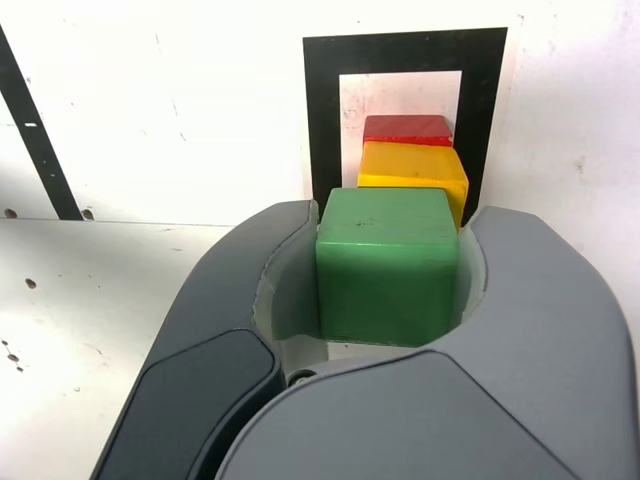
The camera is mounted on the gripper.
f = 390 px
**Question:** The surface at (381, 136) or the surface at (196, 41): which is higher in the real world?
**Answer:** surface at (381, 136)

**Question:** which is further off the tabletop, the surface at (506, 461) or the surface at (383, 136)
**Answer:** surface at (506, 461)

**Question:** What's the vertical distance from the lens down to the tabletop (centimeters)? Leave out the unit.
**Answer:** 21.7

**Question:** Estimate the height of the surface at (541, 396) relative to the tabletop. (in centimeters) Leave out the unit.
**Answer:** 17.7

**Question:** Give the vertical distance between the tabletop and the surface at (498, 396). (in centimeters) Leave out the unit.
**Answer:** 17.8

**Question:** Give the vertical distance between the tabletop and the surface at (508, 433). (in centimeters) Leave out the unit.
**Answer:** 18.3

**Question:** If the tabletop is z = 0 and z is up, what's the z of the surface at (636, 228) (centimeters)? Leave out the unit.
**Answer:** 0.0

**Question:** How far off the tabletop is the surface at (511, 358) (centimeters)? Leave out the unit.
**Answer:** 17.1

